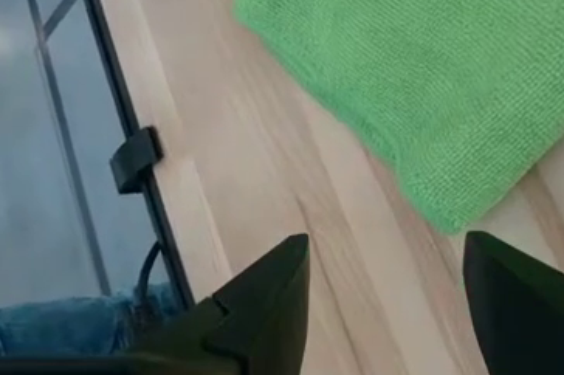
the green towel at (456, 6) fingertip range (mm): 141
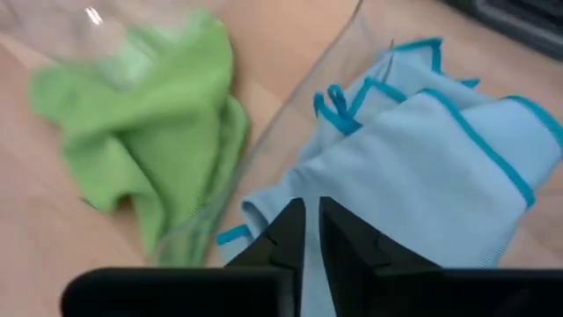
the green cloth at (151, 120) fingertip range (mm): 183
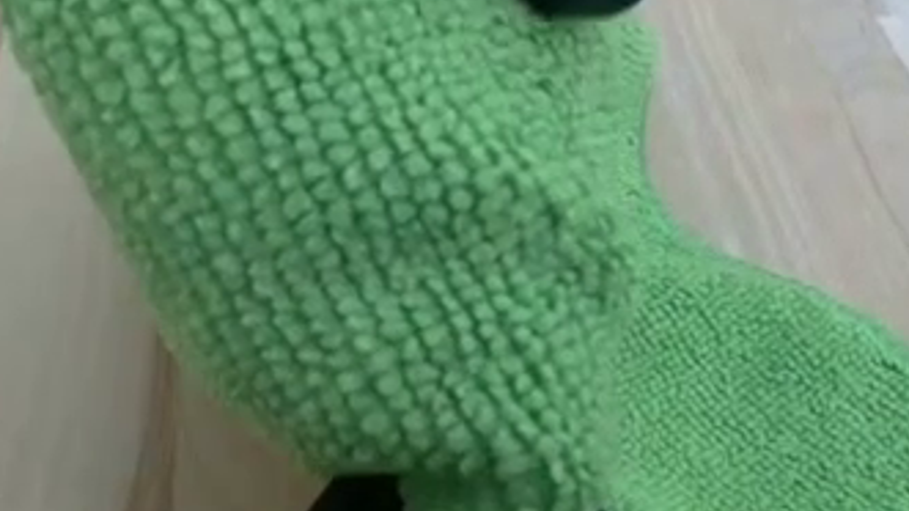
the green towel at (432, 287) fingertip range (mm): 46
